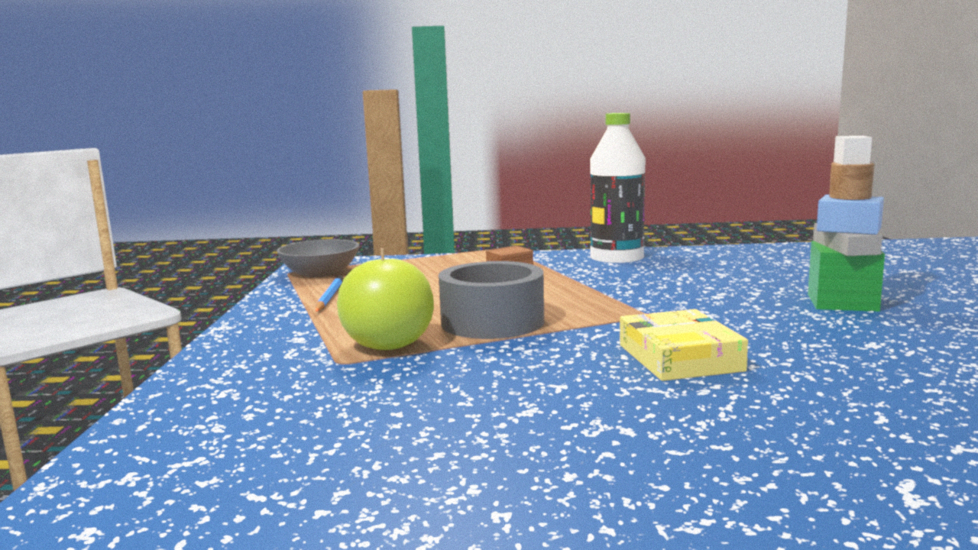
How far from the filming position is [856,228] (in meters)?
0.703

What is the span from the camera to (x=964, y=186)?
390.9 centimetres

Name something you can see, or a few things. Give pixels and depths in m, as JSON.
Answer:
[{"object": "cylinder", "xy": [851, 181], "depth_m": 0.701}]

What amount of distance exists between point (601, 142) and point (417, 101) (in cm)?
283.6

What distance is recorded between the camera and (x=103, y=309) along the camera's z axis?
1.928 meters

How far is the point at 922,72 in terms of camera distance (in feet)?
13.919

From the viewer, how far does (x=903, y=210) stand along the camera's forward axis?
4485mm

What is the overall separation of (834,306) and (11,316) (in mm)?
1917

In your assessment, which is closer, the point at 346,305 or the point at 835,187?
the point at 346,305

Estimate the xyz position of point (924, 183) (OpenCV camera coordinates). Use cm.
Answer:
(243.7, -51.1, 426.6)

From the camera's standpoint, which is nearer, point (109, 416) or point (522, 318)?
point (109, 416)

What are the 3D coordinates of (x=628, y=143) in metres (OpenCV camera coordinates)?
(0.169, -0.159, 0.922)

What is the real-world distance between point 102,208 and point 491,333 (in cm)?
177.9

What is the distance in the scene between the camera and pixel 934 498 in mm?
396

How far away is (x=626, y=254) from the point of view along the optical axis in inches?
37.11

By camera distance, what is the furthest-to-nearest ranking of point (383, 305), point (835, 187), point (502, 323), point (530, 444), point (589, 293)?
1. point (589, 293)
2. point (835, 187)
3. point (502, 323)
4. point (383, 305)
5. point (530, 444)

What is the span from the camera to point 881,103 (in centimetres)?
468.9

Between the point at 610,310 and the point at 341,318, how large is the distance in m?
0.264
